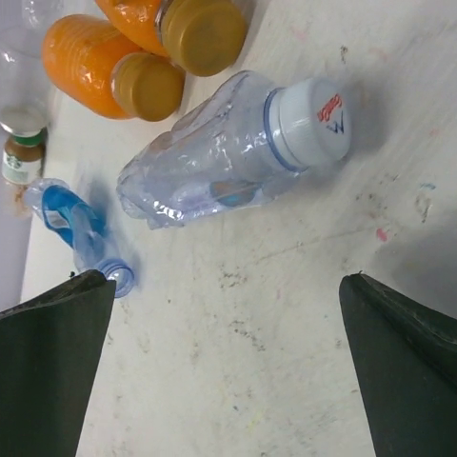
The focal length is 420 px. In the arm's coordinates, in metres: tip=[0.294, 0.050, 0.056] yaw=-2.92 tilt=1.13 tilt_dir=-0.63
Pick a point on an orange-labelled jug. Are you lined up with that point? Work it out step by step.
Orange-labelled jug: pixel (190, 30)
Where the gripper would land, going straight down: (327, 260)
Gap right in the image ≈ -0.060 m
Gap up in the image ≈ 0.106 m
Image right, in the arm's axes = (cos(yaw), sin(yaw)) = (cos(-2.92), sin(-2.92)) = (-0.976, -0.220)
Image up, in the arm's axes = (-sin(yaw), cos(yaw)) = (0.220, -0.976)
Move = gap right × image right + gap up × image up = -0.060 × (-0.976, -0.220) + 0.106 × (0.220, -0.976) = (0.082, -0.090) m
Target = tip + move = (0.294, 0.050) + (0.082, -0.090) = (0.376, -0.040) m
Distance to move = √(0.082² + (-0.090)²) = 0.122 m
Lined up (within 0.02 m)? 0.122 ≥ 0.02, so no
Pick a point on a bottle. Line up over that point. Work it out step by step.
Bottle: pixel (218, 166)
Where the gripper would land, going straight down: (327, 260)
Gap right in the image ≈ -0.030 m
Gap up in the image ≈ 0.042 m
Image right, in the arm's axes = (cos(yaw), sin(yaw)) = (cos(-2.92), sin(-2.92)) = (-0.976, -0.220)
Image up, in the arm's axes = (-sin(yaw), cos(yaw)) = (0.220, -0.976)
Move = gap right × image right + gap up × image up = -0.030 × (-0.976, -0.220) + 0.042 × (0.220, -0.976) = (0.039, -0.034) m
Target = tip + move = (0.294, 0.050) + (0.039, -0.034) = (0.333, 0.016) m
Distance to move = √(0.039² + (-0.034)²) = 0.052 m
Lined up before moving (within 0.02 m)? 0.052 ≥ 0.02, so no
